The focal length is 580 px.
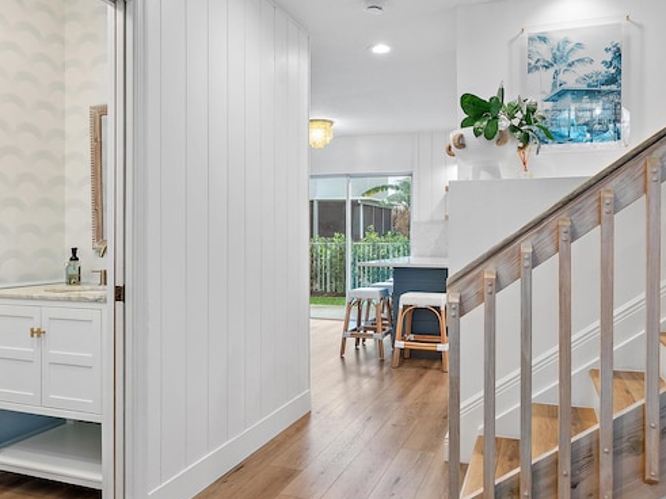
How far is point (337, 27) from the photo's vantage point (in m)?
3.80

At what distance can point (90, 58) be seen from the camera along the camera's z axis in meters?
3.13

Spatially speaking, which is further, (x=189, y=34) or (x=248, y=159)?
(x=248, y=159)

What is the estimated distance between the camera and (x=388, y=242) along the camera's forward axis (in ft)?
26.8

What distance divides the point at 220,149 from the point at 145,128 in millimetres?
575

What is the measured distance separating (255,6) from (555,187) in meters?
1.83

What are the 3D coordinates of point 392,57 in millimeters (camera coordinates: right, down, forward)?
(467, -1504, 4527)

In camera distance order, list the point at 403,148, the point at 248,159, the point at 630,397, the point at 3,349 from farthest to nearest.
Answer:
the point at 403,148
the point at 248,159
the point at 3,349
the point at 630,397

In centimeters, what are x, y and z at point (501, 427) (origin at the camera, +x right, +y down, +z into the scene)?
(78, 82, 269)

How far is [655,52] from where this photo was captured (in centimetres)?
314

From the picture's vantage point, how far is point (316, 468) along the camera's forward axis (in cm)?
289

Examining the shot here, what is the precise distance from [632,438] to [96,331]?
2024 millimetres

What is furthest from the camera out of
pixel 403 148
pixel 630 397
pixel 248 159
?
pixel 403 148

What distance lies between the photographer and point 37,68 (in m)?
3.04

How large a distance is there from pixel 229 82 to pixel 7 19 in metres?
1.15

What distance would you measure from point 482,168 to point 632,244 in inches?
29.6

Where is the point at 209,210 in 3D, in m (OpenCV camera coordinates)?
(-0.58, -0.18, 2.72)

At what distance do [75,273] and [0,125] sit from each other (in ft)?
2.69

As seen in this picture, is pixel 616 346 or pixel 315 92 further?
pixel 315 92

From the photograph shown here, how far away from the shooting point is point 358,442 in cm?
326

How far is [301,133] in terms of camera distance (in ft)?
12.3

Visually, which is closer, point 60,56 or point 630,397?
point 630,397

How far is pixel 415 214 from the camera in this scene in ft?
26.2
